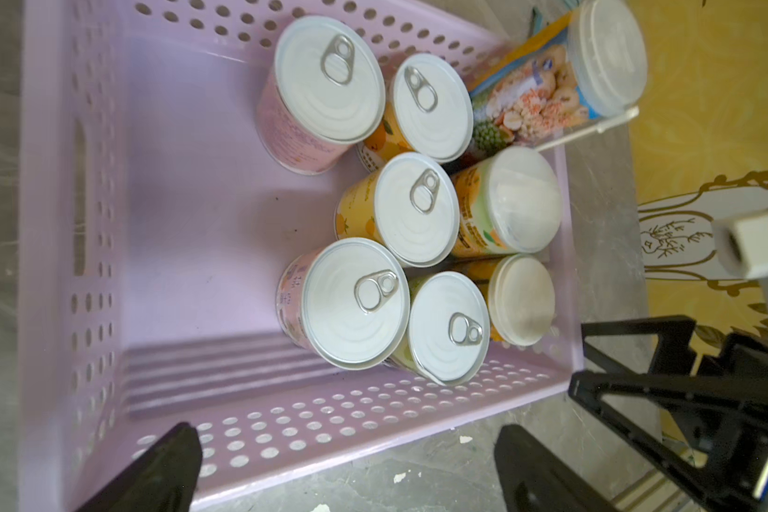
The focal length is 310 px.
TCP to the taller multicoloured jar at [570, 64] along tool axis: 16 cm
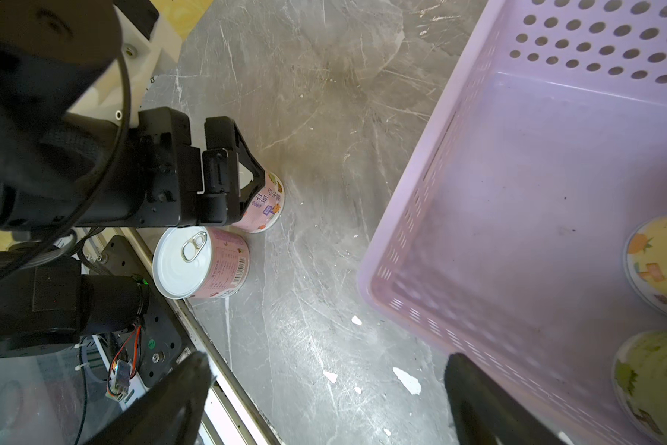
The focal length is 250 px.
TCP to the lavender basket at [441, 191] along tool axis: 17 cm
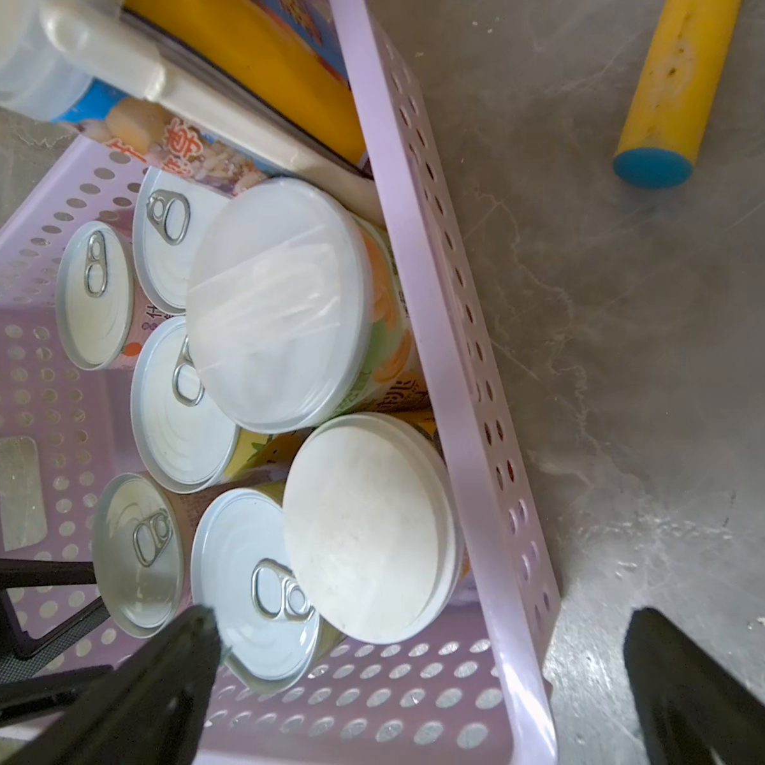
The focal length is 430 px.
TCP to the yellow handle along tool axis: 11 cm
